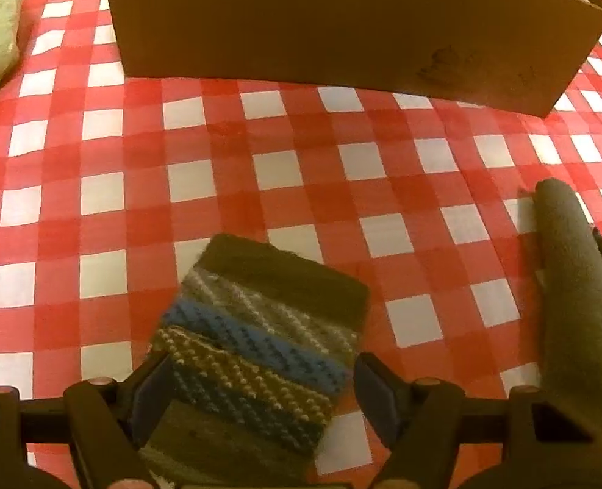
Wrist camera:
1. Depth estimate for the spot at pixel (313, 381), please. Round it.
20 centimetres
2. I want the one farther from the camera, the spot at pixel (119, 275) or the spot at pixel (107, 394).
the spot at pixel (119, 275)
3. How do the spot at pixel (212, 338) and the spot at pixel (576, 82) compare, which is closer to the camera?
the spot at pixel (212, 338)
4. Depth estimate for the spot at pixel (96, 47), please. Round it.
31 centimetres
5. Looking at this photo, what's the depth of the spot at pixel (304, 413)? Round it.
19 centimetres
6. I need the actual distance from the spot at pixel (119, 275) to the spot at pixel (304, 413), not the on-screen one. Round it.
12 centimetres
